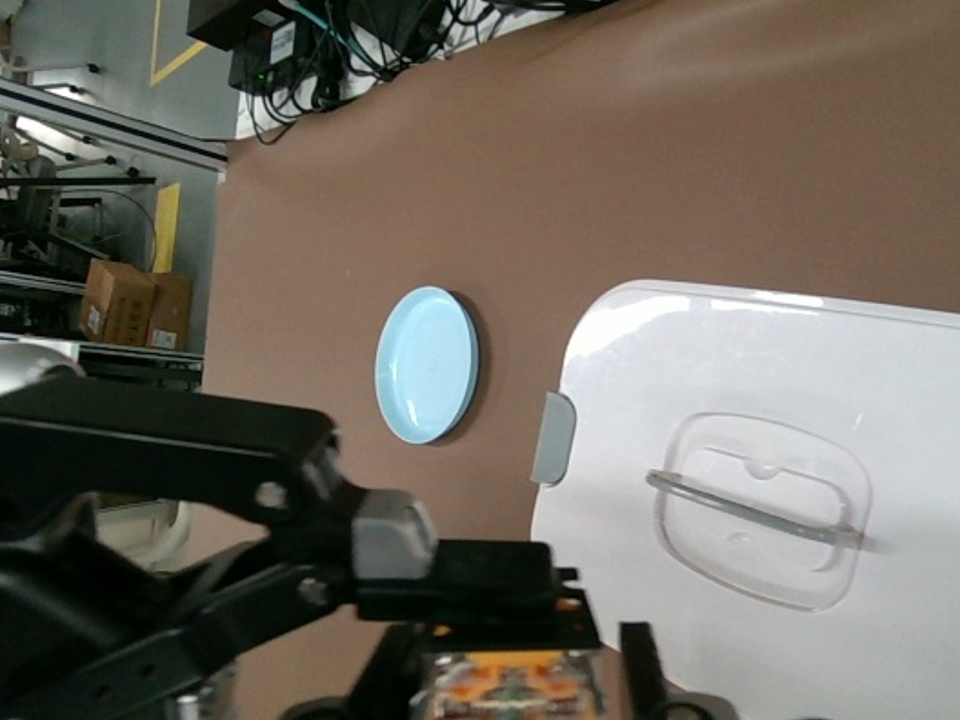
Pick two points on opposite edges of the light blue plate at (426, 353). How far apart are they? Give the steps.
Real size ≈ 17.6 cm
Edges: (427, 288), (427, 442)
Size in the image = 442 - 288 = 154 px
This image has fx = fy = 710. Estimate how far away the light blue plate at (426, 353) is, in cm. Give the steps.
Depth = focal length · real size / size in the image = 710 · 17.6 / 154 = 81.1 cm
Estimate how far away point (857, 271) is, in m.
0.509
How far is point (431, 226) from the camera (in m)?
0.841
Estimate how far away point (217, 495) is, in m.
0.135
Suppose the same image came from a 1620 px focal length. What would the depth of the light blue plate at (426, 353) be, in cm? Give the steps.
Depth = focal length · real size / size in the image = 1620 · 17.6 / 154 = 185.1 cm
